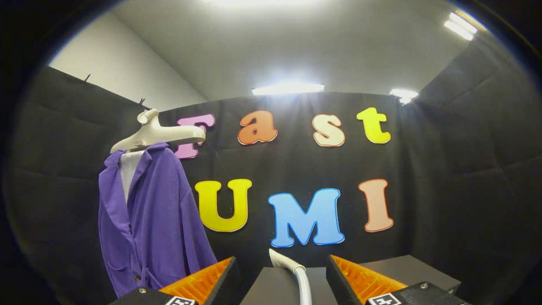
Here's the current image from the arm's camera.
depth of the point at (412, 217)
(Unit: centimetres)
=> 61.4cm
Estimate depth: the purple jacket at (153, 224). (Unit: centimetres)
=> 32.1cm
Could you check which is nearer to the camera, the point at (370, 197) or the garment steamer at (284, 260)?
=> the garment steamer at (284, 260)
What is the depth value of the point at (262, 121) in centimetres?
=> 107.6cm
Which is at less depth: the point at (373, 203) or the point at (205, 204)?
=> the point at (373, 203)
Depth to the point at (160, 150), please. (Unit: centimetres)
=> 39.9cm
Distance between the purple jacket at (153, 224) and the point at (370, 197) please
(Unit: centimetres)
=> 84.3cm
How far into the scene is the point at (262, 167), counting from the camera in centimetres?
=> 95.3cm
